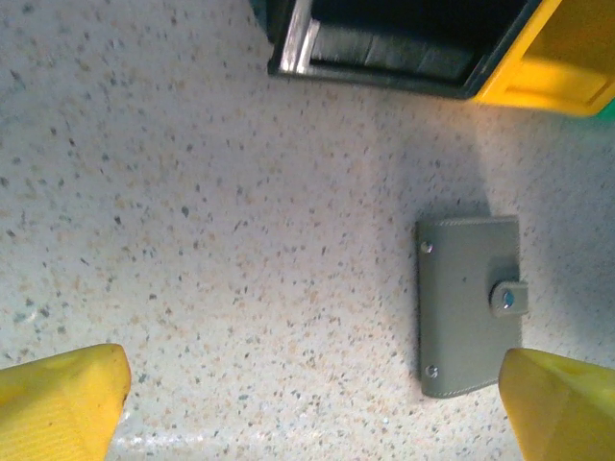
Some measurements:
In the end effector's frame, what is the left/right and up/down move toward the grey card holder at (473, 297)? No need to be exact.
right 96 mm; down 64 mm
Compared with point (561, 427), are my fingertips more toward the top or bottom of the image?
top
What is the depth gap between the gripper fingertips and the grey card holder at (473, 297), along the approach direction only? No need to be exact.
114 mm
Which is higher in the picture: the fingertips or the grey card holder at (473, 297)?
the grey card holder at (473, 297)
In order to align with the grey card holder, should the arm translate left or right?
right
